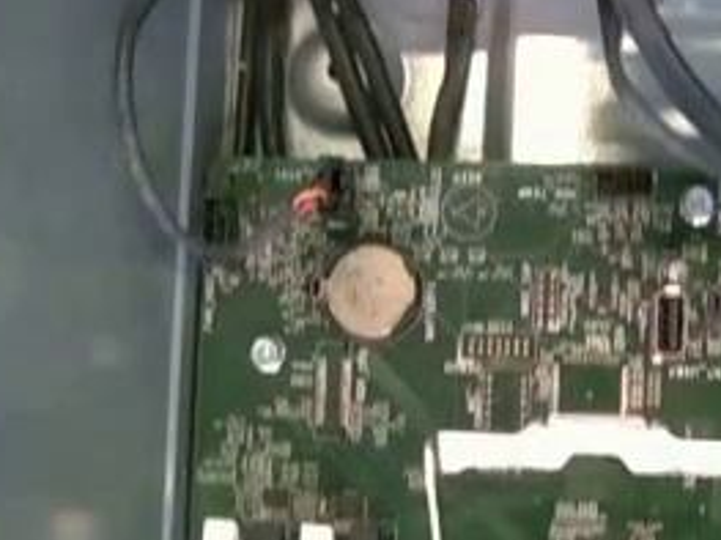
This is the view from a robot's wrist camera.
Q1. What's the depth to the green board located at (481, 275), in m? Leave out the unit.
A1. 0.241

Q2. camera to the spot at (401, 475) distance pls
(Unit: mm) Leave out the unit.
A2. 239

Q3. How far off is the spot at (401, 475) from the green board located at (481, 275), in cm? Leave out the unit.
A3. 4.8

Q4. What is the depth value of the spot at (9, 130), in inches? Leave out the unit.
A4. 7.1

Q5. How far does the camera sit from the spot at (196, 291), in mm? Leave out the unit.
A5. 254

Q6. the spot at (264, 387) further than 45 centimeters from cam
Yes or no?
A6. no

